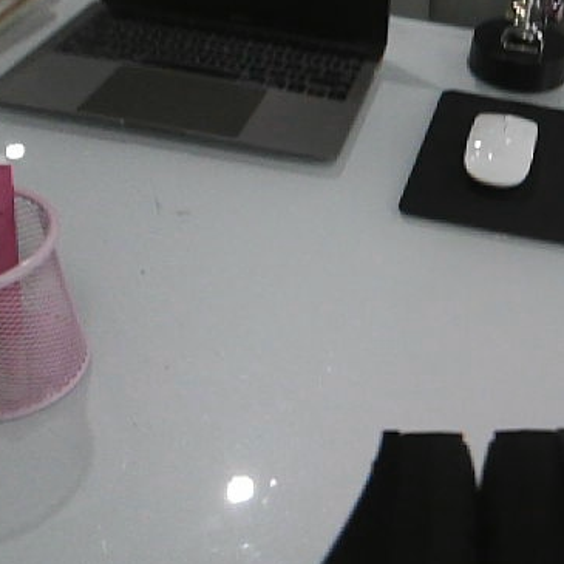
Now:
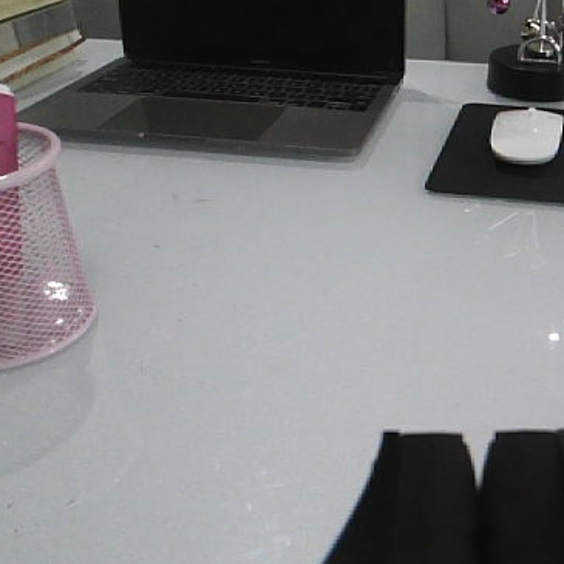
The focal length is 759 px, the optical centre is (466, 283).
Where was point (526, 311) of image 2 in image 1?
[481, 369]
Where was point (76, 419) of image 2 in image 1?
[79, 477]
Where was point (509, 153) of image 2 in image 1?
[481, 174]
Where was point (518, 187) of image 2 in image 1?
[487, 212]
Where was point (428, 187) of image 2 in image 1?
[402, 208]
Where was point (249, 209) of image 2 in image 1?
[230, 226]
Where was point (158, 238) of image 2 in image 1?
[143, 260]
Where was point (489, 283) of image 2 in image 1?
[451, 333]
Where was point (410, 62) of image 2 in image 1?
[393, 26]
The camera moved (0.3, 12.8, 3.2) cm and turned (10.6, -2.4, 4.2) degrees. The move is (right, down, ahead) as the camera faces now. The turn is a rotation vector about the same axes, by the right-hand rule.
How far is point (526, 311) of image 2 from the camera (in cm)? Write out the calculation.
In image 1: (481, 369)
Lens distortion: small
With the camera's turn undone = (481, 369) rotated by (-10.6, 2.4, -4.2) degrees = (526, 514)
Shift in y = 514 - 311 = 203 px
Pixels from centre = 514 - 283 = 231 px
Depth = (focal length * move down - pixels from centre * move ahead) / shift = (759 * 12.8 - 231 * 3.2) / 203 = (9715.2 - 739.2) / 203 = 8976 / 203 = 44.2 cm
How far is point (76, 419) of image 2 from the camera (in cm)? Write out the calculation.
In image 1: (79, 477)
Lens distortion: small
With the camera's turn undone = (79, 477) rotated by (-10.6, 2.4, -4.2) degrees = (114, 659)
Shift in y = 659 - 419 = 240 px
Pixels from centre = 659 - 283 = 376 px
Depth = (focal length * move down - pixels from centre * move ahead) / shift = (759 * 12.8 - 376 * 3.2) / 240 = (9715.2 - 1203.2) / 240 = 8512 / 240 = 35.5 cm
